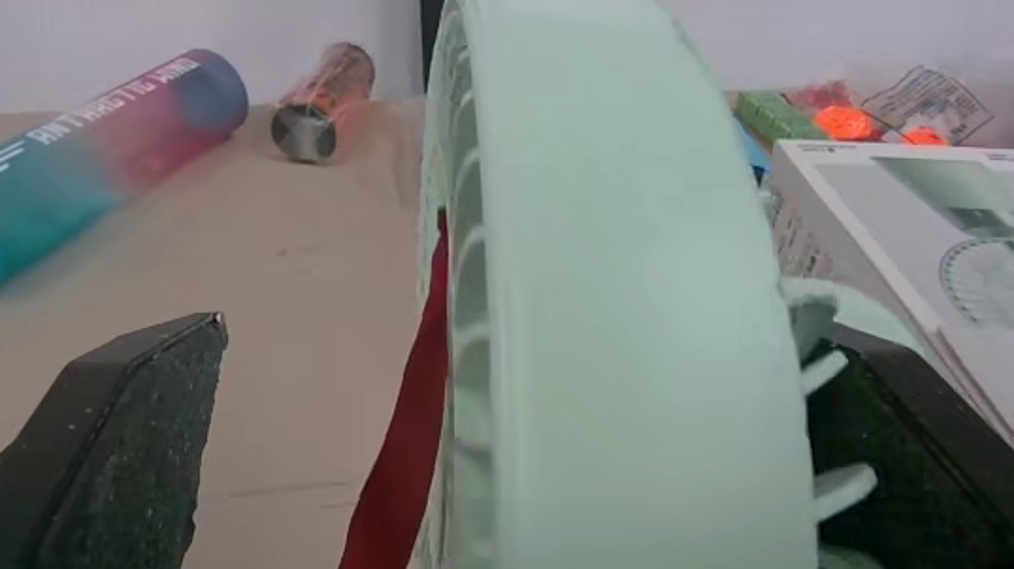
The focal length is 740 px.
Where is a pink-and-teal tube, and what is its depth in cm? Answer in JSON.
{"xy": [65, 157], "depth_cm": 39.9}
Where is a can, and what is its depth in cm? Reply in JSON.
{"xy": [321, 106], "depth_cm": 50.4}
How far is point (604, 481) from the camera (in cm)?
5.6
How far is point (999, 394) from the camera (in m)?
0.248
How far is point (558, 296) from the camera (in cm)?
6.0
